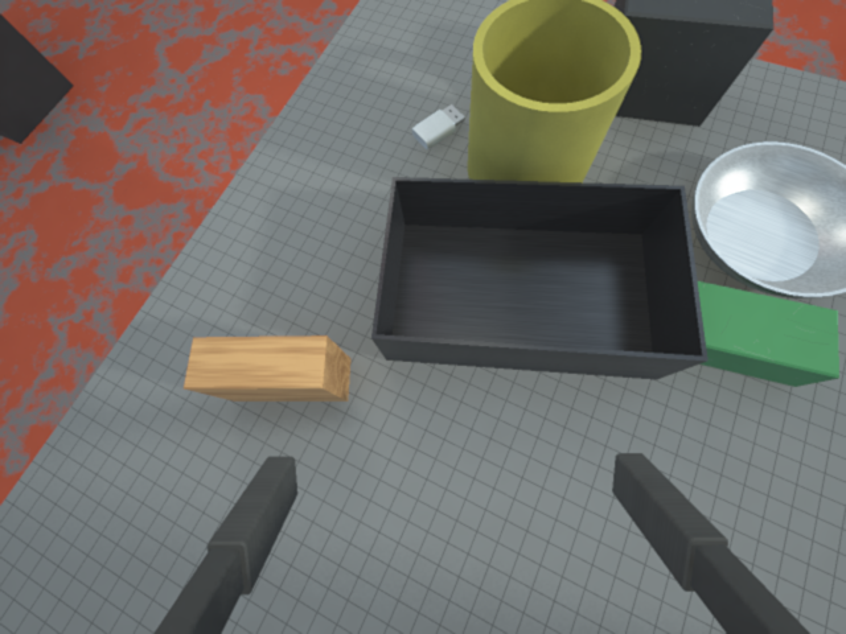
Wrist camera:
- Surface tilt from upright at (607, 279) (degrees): 90
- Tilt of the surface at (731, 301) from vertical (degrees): 90
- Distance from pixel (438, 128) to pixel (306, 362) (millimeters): 174
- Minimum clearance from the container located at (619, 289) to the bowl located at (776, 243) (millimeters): 16
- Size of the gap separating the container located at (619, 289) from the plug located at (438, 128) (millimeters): 54
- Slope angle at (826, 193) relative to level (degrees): 47
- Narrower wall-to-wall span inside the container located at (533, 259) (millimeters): 81
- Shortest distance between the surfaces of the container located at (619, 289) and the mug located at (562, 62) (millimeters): 8
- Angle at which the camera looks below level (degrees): 71
